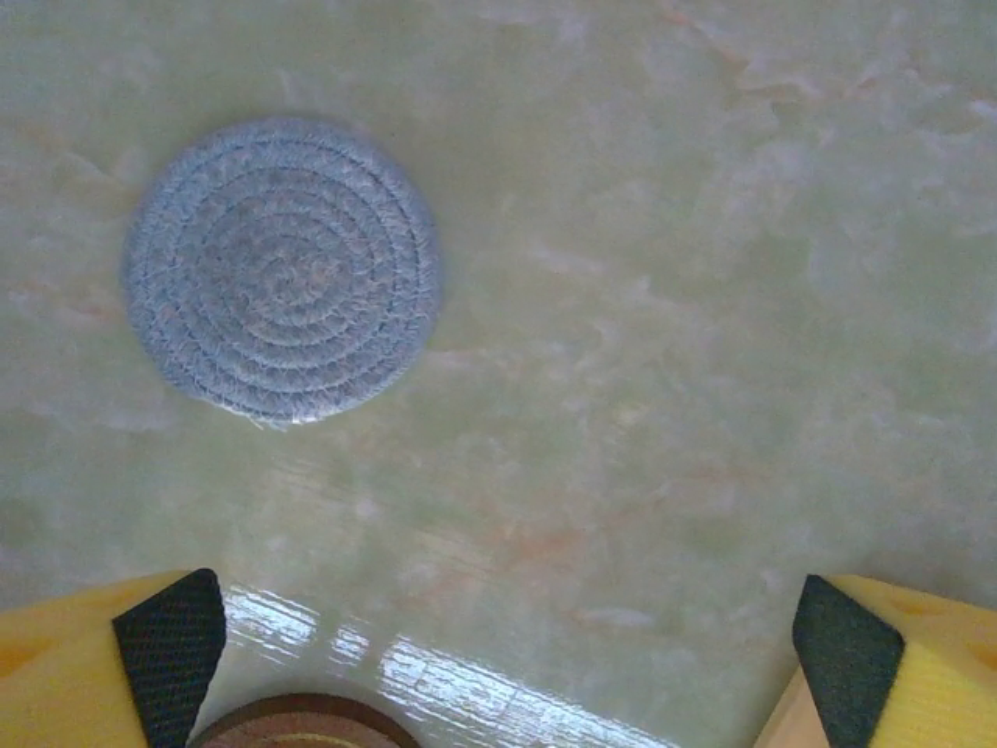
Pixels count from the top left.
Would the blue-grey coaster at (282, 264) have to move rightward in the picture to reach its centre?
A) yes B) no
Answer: A
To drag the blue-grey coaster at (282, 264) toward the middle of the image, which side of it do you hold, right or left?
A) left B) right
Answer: B
